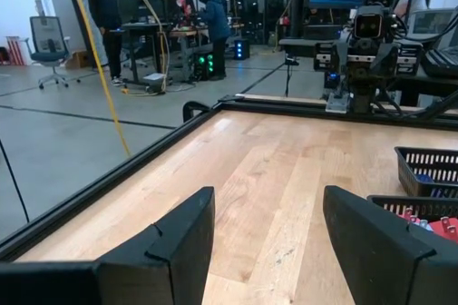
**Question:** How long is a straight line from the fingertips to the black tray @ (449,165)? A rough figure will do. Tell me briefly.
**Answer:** About 45 centimetres from the black tray @ (449,165).

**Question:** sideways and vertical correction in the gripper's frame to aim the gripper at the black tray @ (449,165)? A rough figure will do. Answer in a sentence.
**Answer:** You'd move 30 centimetres to the right and 12 centimetres down.

